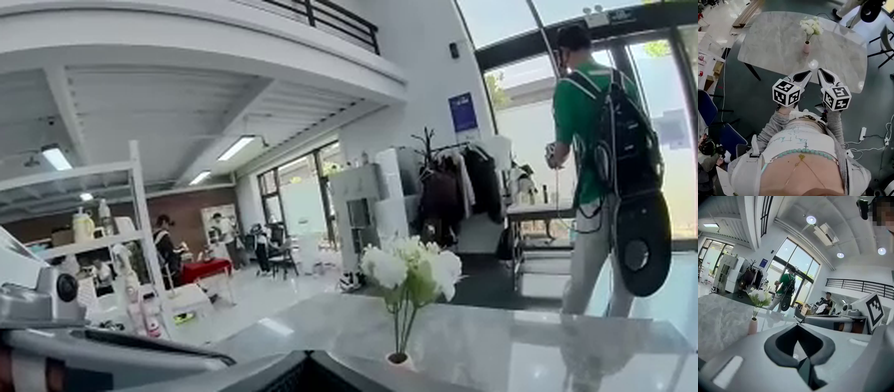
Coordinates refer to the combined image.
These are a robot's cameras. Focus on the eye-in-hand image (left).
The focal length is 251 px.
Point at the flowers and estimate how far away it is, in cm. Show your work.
Position in the image: (410, 269)
Edge pixels: (385, 304), (458, 280)
Size in pixels = √((458 - 385)² + (304 - 280)²) = 77 px
Physical size ≈ 10.5 cm
Distance = focal length · physical size / size in pixels = 251 · 10.5 / 77 = 34.2 cm
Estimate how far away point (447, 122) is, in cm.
295.8
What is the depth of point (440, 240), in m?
2.582
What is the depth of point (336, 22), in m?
2.875
